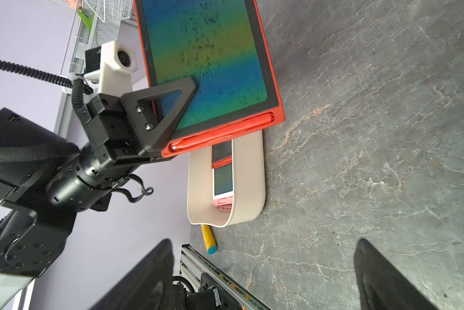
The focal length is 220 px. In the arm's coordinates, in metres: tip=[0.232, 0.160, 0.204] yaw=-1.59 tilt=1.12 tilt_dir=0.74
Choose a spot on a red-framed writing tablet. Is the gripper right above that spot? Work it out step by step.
Red-framed writing tablet: pixel (201, 33)
Spot straight below the gripper: (437, 220)
Gap right in the image ~ -0.113 m
Gap up in the image ~ 0.170 m
Image right, in the arm's axes = (cos(yaw), sin(yaw)) = (cos(-1.59), sin(-1.59)) = (-0.019, -1.000)
Image up, in the arm's axes = (-sin(yaw), cos(yaw)) = (1.000, -0.019)
Move = gap right * image right + gap up * image up = -0.113 * (-0.019, -1.000) + 0.170 * (1.000, -0.019) = (0.172, 0.110) m
New position = tip + move = (0.232, 0.160) + (0.172, 0.110) = (0.404, 0.270) m
Distance to move = sqrt(0.172**2 + 0.110**2) = 0.204 m
Lined up (within 0.02 m)? 0.204 >= 0.02, so no
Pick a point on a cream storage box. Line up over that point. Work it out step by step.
Cream storage box: pixel (248, 181)
Spot straight below the gripper: (437, 220)
Gap right in the image ~ -0.262 m
Gap up in the image ~ 0.036 m
Image right, in the arm's axes = (cos(yaw), sin(yaw)) = (cos(-1.59), sin(-1.59)) = (-0.019, -1.000)
Image up, in the arm's axes = (-sin(yaw), cos(yaw)) = (1.000, -0.019)
Move = gap right * image right + gap up * image up = -0.262 * (-0.019, -1.000) + 0.036 * (1.000, -0.019) = (0.041, 0.261) m
New position = tip + move = (0.232, 0.160) + (0.041, 0.261) = (0.273, 0.421) m
Distance to move = sqrt(0.041**2 + 0.261**2) = 0.264 m
Already lined up (within 0.02 m)? 0.264 >= 0.02, so no
